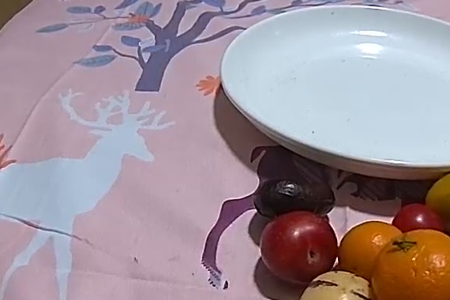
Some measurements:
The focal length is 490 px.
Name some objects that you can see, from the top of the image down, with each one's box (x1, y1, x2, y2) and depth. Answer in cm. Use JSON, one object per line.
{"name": "red cherry tomato", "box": [392, 203, 444, 233], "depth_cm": 26.1}
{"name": "orange fruit", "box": [337, 220, 401, 279], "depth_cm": 24.2}

